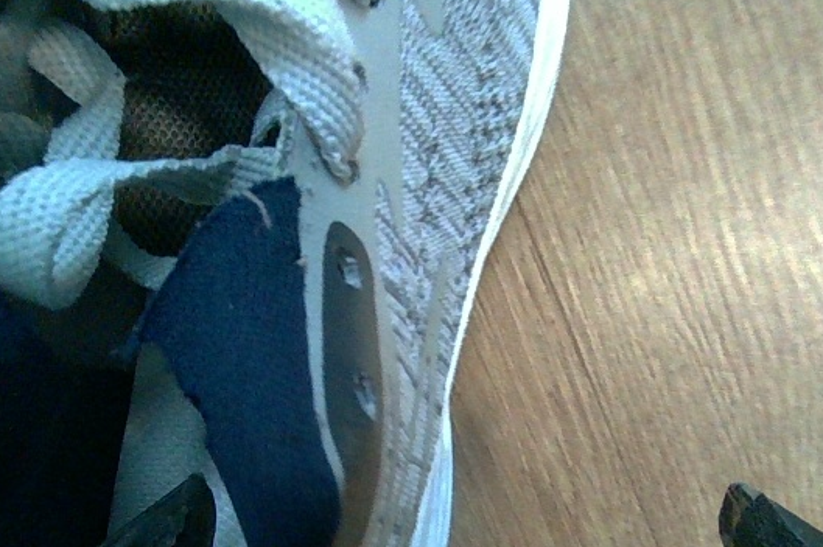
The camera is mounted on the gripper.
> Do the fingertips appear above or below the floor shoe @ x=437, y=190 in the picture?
below
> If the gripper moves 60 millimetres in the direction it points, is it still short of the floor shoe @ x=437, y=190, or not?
no
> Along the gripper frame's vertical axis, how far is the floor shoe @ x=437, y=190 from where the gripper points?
up by 40 millimetres
